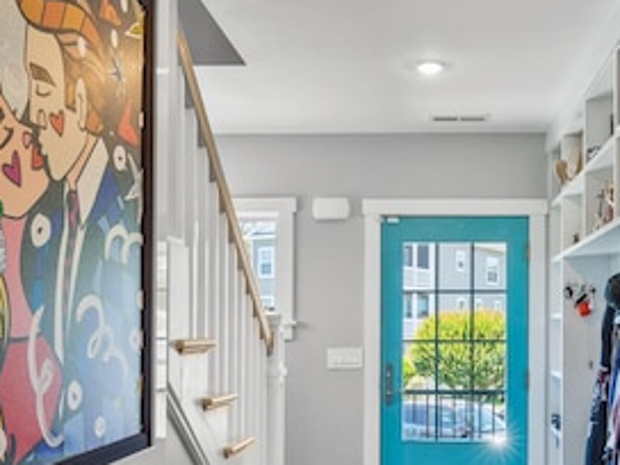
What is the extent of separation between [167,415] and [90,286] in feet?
2.38

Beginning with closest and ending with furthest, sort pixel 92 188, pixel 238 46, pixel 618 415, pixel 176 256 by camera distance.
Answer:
pixel 92 188 → pixel 176 256 → pixel 618 415 → pixel 238 46

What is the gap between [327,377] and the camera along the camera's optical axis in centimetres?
488

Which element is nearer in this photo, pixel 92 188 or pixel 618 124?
pixel 92 188

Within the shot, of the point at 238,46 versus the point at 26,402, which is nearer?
the point at 26,402

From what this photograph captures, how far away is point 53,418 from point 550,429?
147 inches

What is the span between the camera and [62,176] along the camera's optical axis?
5.05 feet

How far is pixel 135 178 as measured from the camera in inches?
74.6

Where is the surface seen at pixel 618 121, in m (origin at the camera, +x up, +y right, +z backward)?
(0.43, 1.20, -2.99)

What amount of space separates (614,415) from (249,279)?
5.14 ft

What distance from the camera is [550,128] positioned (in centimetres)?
468

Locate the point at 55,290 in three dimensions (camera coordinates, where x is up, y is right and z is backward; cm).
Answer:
(-11, -45, -150)

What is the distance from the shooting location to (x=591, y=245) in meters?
3.59

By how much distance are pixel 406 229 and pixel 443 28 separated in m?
1.92

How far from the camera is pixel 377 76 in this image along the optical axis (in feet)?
12.5

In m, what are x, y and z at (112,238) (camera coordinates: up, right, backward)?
(-0.02, -0.41, -1.75)

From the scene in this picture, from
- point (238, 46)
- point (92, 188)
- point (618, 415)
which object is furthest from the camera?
point (238, 46)

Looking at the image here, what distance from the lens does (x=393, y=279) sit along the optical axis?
16.0 ft

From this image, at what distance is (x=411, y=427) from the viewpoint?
4757 millimetres

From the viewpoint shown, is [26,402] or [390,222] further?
[390,222]

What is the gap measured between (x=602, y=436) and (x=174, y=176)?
223cm

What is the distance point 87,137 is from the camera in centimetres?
165

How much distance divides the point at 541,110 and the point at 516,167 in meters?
0.59
